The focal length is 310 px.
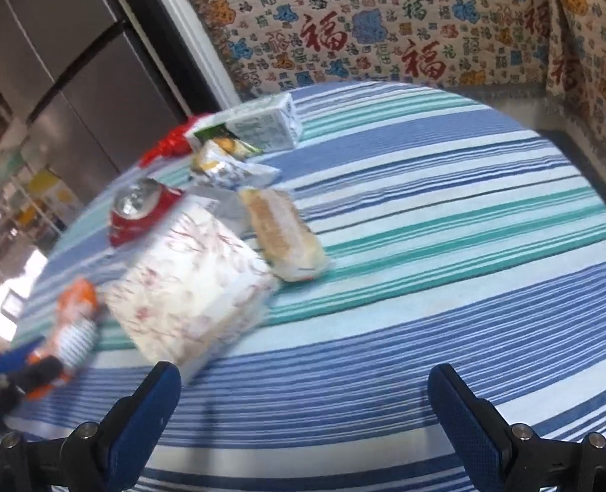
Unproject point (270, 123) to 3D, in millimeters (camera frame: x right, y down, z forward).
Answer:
(-31, -117, 275)

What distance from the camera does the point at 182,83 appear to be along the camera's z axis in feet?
2.56

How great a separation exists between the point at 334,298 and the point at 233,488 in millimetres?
113

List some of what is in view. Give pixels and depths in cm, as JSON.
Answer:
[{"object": "floral paper box", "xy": [193, 287], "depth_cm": 14.9}]

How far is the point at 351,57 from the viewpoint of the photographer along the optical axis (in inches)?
28.40

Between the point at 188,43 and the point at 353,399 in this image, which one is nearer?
the point at 353,399

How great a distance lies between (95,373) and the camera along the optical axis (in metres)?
0.18

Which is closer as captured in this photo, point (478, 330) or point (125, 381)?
point (478, 330)

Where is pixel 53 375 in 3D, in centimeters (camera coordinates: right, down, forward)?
(-17.3, 8.3, 14.5)

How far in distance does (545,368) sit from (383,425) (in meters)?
0.08

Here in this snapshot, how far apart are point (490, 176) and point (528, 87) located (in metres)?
0.82

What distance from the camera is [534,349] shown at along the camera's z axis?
10.8cm

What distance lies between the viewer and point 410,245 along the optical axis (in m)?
0.17

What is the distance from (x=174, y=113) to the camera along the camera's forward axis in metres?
0.88

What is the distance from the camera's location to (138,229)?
10.24 inches

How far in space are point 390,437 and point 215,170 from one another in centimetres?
21.5

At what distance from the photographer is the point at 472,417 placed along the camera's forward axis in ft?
0.23

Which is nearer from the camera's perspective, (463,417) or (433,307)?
(463,417)
